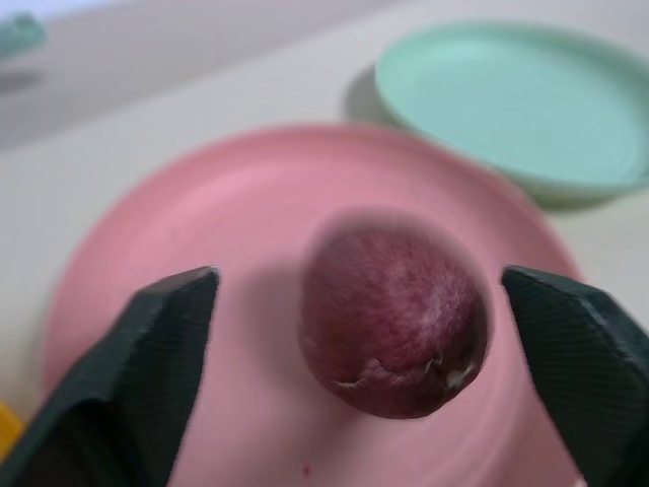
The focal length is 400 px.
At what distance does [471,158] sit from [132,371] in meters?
0.188

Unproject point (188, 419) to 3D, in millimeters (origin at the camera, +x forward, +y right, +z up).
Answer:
(79, -27, -35)

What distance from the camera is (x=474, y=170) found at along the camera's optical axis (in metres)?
0.201

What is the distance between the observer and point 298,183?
214 mm

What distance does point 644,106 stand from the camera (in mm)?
257

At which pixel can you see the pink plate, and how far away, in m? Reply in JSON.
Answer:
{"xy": [163, 265], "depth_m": 0.178}

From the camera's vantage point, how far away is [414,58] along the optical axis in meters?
0.304

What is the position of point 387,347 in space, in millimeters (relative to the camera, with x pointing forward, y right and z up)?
(95, 15, -24)

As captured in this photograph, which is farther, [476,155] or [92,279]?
[476,155]

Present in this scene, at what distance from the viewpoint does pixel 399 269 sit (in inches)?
4.02

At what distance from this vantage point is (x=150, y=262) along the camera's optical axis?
7.01 inches

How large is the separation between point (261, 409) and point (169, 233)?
0.098 metres

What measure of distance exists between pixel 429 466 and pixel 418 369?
0.052m

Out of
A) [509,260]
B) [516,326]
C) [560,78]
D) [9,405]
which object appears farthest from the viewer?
[560,78]

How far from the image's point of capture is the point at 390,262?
10.4cm

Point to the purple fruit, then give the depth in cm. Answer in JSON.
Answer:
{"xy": [394, 312], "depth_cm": 9.6}

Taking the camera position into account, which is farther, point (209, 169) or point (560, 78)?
point (560, 78)

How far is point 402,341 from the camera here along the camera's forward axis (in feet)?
0.309

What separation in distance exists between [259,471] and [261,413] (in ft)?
0.056
